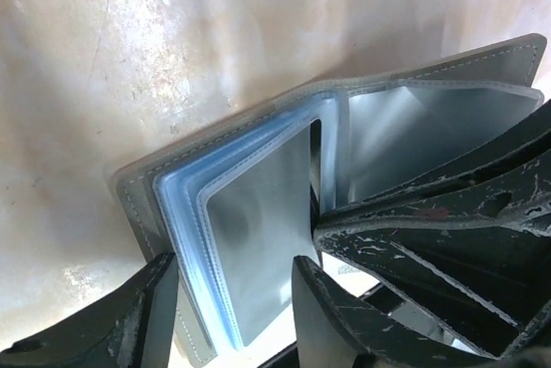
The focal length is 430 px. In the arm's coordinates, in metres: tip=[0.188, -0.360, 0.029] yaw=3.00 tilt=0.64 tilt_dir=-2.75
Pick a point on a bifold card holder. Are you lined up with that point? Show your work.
Bifold card holder: pixel (216, 195)
Where the gripper would land if lowered vertically: (219, 254)
Offset right in the image ~ 0.000 m
Offset up in the image ~ 0.024 m
Image right, in the arm's axes = (cos(yaw), sin(yaw)) = (cos(3.00), sin(3.00)) = (-0.990, 0.141)
Image up, in the arm's axes = (-sin(yaw), cos(yaw)) = (-0.141, -0.990)
Move = offset right * image right + offset up * image up = 0.000 * (-0.990, 0.141) + 0.024 * (-0.141, -0.990) = (-0.003, -0.024) m
New position = tip + move = (0.188, -0.360) + (-0.003, -0.024) = (0.185, -0.384) m
Distance to move = sqrt((-0.003)**2 + (-0.024)**2) = 0.024 m
Lined up (within 0.02 m)? 0.024 >= 0.02, so no
